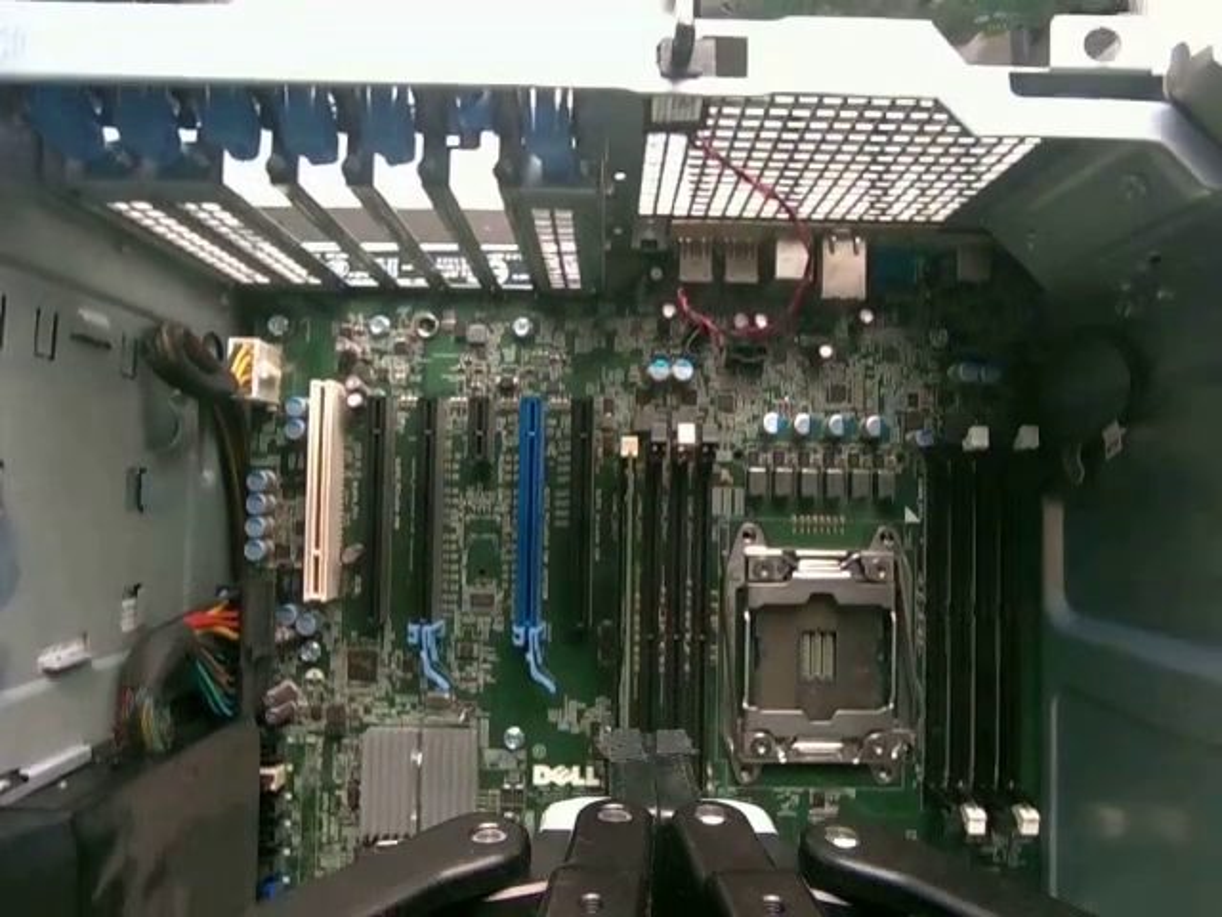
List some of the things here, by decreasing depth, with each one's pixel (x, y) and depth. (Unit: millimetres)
1. green motherboard: [547, 503], 307 mm
2. black memory slot: [938, 482], 306 mm
3. black memory slot: [1020, 532], 305 mm
4. black memory slot: [701, 495], 305 mm
5. black memory slot: [990, 465], 304 mm
6. black memory slot: [961, 579], 304 mm
7. black memory slot: [650, 583], 304 mm
8. black memory slot: [674, 623], 303 mm
9. black memory slot: [583, 421], 301 mm
10. black memory slot: [428, 480], 301 mm
11. black memory slot: [379, 472], 299 mm
12. blue expansion slot: [527, 627], 294 mm
13. grey heatsink: [413, 778], 294 mm
14. white expansion slot: [327, 398], 294 mm
15. black memory slot: [627, 474], 291 mm
16. multicolored cable bundle: [241, 362], 280 mm
17. multicolored cable bundle: [214, 629], 269 mm

